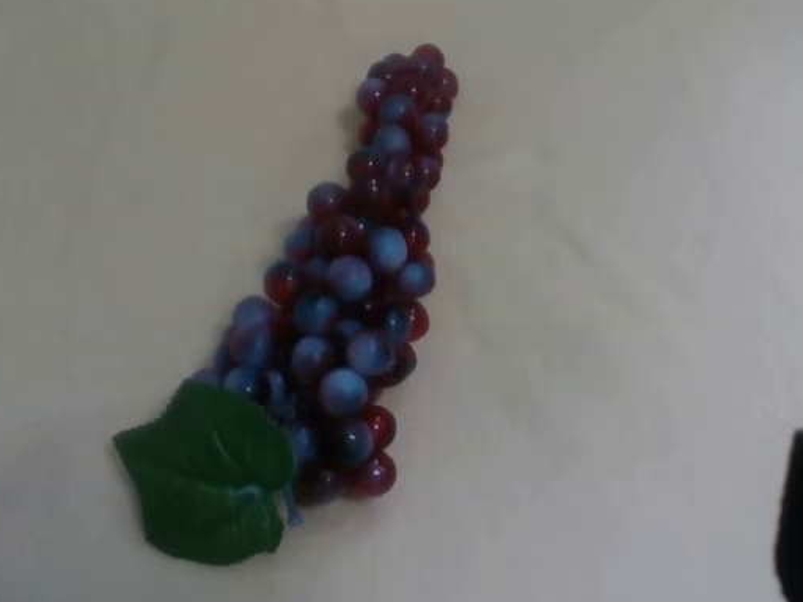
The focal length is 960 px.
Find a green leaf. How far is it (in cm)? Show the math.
Pixel: (206, 473)
Opposite edges: (182, 384), (241, 559)
Apparent span = √((241 − 182)² + (559 − 384)²) = 185 px
True span ≈ 7.0 cm
Depth = focal length × true span ÷ apparent span = 960 × 7.0 ÷ 185 = 36.3 cm
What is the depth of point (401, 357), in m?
0.386
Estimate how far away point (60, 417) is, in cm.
39.6
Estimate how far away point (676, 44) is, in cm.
52.4
